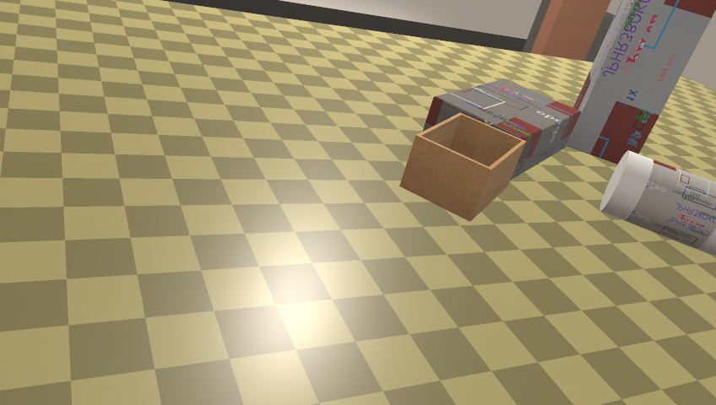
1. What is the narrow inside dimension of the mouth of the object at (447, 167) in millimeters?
42
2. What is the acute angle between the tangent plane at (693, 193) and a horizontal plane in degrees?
44
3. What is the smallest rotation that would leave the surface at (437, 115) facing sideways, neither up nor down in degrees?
0
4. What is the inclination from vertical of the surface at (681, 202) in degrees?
26
